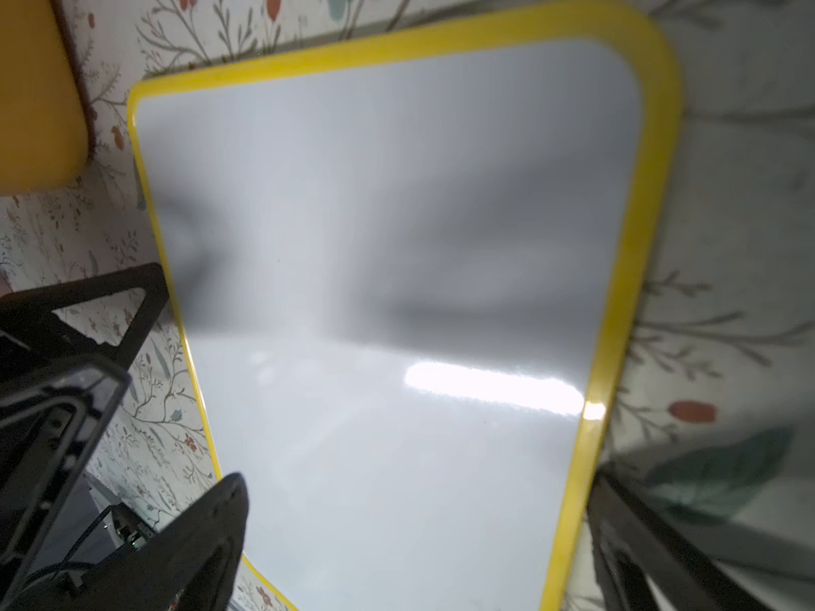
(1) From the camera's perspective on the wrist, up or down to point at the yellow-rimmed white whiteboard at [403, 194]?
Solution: up
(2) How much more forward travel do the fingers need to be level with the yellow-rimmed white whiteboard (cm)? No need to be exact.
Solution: 4
